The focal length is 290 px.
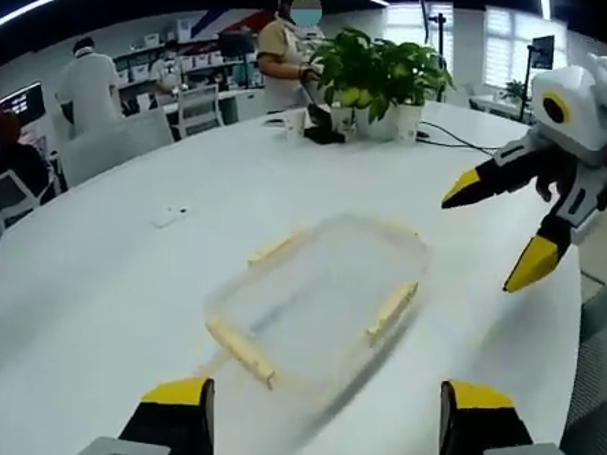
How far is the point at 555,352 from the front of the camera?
0.181 meters

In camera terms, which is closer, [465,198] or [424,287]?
[465,198]

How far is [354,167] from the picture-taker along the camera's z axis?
0.589 meters

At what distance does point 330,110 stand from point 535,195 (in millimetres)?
628

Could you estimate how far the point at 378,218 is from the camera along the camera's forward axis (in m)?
0.413

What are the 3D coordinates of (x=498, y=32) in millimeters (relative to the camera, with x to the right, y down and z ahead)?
(3166, -3444, 3243)

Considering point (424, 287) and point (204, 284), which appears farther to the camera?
point (204, 284)

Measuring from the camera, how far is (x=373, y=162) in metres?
0.613

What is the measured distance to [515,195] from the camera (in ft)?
1.527

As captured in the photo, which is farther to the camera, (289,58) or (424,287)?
(289,58)

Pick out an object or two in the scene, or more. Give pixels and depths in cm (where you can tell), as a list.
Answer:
- white round table (102, 307): 28.4 cm
- clear plastic food container (321, 296)

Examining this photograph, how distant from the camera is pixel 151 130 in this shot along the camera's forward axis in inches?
37.09

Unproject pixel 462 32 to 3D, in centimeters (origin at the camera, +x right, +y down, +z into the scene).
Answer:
(271.4, -359.4, 373.8)

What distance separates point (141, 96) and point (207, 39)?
5.739 feet

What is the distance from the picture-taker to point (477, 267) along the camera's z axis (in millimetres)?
302

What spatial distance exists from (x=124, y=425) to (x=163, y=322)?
4.69 inches

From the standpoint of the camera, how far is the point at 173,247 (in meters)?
0.383

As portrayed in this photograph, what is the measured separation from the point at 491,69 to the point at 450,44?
0.914 meters
